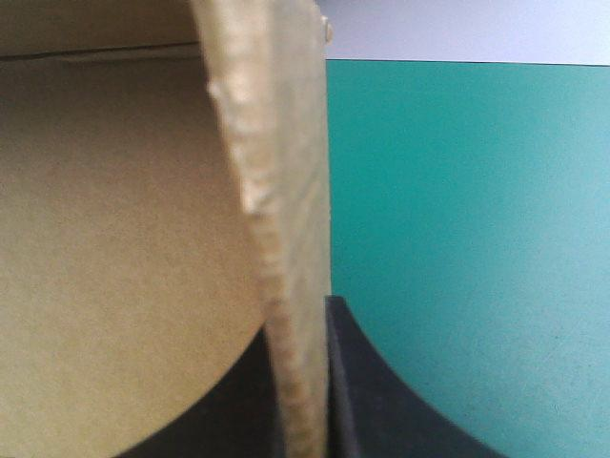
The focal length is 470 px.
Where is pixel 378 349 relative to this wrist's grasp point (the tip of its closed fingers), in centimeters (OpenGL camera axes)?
(7.2, -10.8, -34.3)

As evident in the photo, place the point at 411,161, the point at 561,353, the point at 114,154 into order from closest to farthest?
the point at 114,154 → the point at 561,353 → the point at 411,161

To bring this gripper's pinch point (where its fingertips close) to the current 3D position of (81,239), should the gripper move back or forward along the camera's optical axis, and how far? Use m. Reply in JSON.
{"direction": "forward", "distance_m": 0.075}

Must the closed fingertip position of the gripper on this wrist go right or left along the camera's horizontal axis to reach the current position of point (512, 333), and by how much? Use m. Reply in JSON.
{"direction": "right", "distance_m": 0.181}

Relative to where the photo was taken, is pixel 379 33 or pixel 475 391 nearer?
pixel 475 391

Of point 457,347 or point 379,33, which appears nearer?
point 457,347

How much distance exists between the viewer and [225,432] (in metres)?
0.064

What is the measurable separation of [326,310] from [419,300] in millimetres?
383

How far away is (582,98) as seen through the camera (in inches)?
19.21

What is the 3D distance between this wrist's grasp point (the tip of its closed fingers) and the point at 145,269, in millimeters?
99

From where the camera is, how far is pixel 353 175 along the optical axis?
1.910ft

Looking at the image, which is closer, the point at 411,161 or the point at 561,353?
the point at 561,353

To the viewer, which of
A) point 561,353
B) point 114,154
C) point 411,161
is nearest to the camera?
point 114,154

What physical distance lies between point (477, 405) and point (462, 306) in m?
0.086

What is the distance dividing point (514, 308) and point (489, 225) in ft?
0.282

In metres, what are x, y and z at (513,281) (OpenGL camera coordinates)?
(0.192, -0.069, -0.436)

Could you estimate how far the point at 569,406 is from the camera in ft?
1.220

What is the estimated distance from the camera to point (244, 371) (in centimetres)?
8.3

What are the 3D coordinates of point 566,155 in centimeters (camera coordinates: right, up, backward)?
(25.9, 5.1, -46.9)

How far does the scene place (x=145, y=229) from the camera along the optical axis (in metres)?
0.194

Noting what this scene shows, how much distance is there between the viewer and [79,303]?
19.9 centimetres

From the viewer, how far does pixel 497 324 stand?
0.425 m

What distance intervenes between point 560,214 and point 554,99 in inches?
5.30

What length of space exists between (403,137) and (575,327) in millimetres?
274

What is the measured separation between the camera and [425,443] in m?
0.062

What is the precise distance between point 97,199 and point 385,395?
158 mm

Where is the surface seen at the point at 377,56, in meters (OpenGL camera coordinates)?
(0.103, 0.209, -0.658)
